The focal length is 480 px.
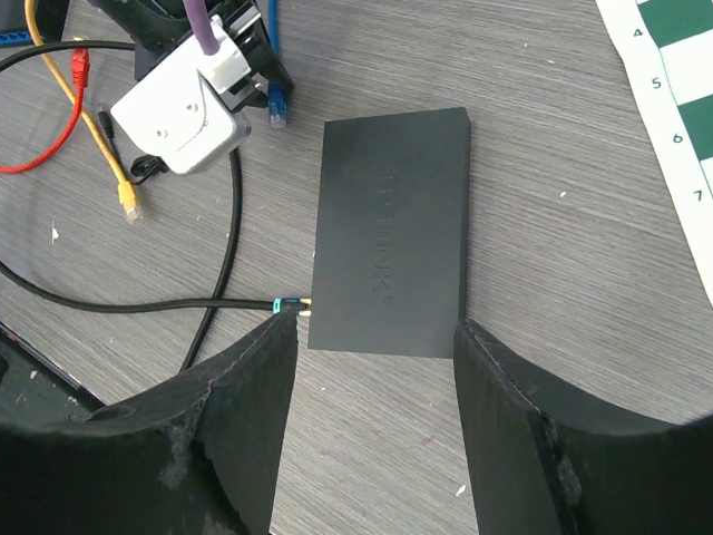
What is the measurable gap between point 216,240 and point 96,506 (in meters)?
0.35

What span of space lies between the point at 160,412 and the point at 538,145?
0.963 ft

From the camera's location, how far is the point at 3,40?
520 mm

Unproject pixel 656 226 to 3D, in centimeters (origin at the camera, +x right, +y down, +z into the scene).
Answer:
(17.6, -2.4, 27.3)

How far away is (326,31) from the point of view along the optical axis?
382 mm

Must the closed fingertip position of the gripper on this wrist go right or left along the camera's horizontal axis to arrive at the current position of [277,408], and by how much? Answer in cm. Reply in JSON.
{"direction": "left", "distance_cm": 2.4}

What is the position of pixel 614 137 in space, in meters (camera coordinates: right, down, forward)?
(0.160, -0.080, 0.289)

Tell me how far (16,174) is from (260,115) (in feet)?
0.95

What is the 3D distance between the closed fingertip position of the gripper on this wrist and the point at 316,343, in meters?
0.17

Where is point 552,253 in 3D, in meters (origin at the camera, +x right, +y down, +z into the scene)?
(0.122, -0.009, 0.294)

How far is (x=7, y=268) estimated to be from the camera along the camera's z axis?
450mm

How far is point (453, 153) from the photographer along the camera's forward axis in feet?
0.99

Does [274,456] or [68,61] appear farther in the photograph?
[68,61]

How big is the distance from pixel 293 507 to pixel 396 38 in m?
0.35

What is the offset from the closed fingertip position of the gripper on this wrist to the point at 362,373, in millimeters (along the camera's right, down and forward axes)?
(0, 55, 179)

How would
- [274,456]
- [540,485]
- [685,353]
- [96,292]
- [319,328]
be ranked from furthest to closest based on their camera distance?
[96,292] > [319,328] > [685,353] > [274,456] > [540,485]

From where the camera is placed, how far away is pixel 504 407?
8.4 cm

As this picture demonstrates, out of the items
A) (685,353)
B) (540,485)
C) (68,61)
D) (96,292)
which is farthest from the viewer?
(68,61)

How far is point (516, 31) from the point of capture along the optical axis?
0.32 m

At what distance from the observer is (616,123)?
0.29 m

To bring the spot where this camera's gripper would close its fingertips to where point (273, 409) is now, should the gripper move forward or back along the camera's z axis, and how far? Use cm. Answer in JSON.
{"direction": "back", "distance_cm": 3.2}

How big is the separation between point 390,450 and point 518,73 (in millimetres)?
266

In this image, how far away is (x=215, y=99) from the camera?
0.731ft

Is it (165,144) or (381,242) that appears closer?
(165,144)

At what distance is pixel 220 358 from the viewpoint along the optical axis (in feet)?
0.34

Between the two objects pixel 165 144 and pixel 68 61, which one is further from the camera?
pixel 68 61

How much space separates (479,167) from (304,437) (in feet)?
0.73
